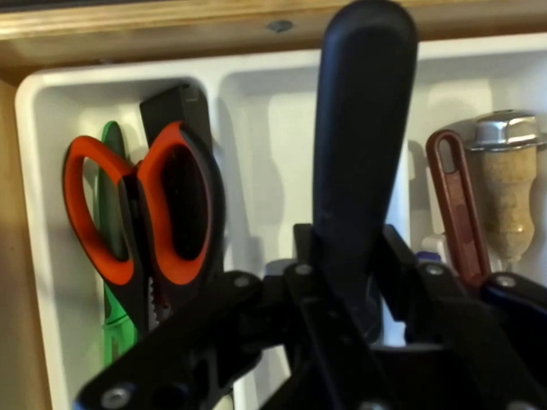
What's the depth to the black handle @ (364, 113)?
124 millimeters

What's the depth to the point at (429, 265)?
130 millimeters

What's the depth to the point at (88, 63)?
203 millimeters

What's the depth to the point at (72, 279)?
229 millimeters

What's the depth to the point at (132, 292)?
224 millimeters

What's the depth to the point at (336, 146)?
131 millimeters

